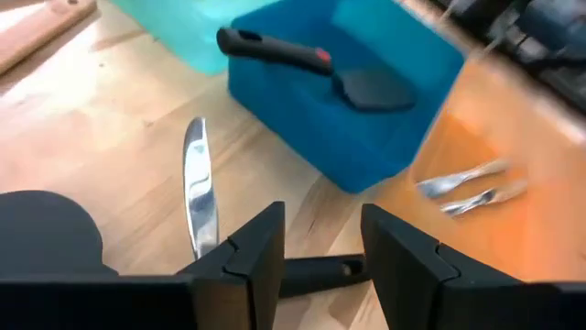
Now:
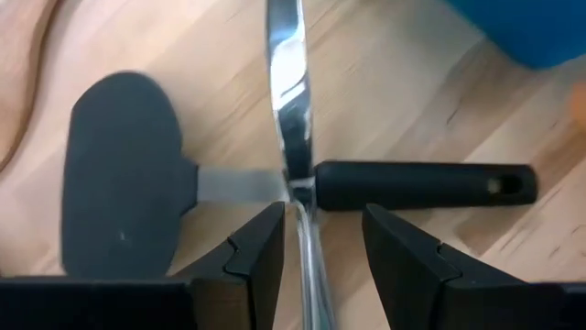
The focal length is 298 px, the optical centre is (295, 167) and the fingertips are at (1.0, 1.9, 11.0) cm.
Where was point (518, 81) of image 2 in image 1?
[346, 201]
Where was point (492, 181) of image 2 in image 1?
[345, 266]
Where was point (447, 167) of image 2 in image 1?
[316, 259]
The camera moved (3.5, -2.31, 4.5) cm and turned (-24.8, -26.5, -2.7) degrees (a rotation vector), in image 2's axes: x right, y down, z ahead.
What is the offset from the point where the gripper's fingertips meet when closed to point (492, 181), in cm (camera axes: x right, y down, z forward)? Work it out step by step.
Match in image 1: (345, 266)
Lens distortion: small
With the camera's turn undone = (345, 266) rotated by (24.8, 26.5, 2.7) degrees = (503, 144)
Parallax in y = 144 - 181 = -37 px
Pixels from centre = 144 - 167 = -23 px
Depth = (focal length · move down - pixels from centre · move ahead) / parallax = (298 · (-2.31) - (-23) · 4.5) / (-37) = (-688.38 - (-103.5)) / (-37) = -584.88 / (-37) = 15.8 cm
Right of the camera ≈ 10.6 cm
Down from the camera ≈ 0.8 cm
From the fingertips = (right, down, depth) - fingertips = (10.6, 0.8, 15.8) - (1.0, 1.9, 11.0) = (9.6, -1.1, 4.8) cm
Is that point where the fingertips would close? no
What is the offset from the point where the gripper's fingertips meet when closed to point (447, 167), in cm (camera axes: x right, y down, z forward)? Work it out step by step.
Match in image 1: (316, 259)
Lens distortion: small
With the camera's turn undone = (316, 259) rotated by (24.8, 26.5, 2.7) degrees = (467, 133)
Parallax in y = 133 - 167 = -34 px
Pixels from centre = 133 - 167 = -34 px
Depth = (focal length · move down - pixels from centre · move ahead) / parallax = (298 · (-2.31) - (-34) · 4.5) / (-34) = (-688.38 - (-153)) / (-34) = -535.38 / (-34) = 15.7 cm
Right of the camera = (x - centre x) · depth / focal length = (447 - 295) · 15.7 / 298 = 8.0 cm
Down from the camera = (y - centre y) · depth / focal length = (167 - 167) · 15.7 / 298 = 0.0 cm
From the fingertips = (right, down, depth) - fingertips = (8.0, 0.0, 15.7) - (1.0, 1.9, 11.0) = (7.0, -1.9, 4.7) cm
Is that point where the fingertips would close? no
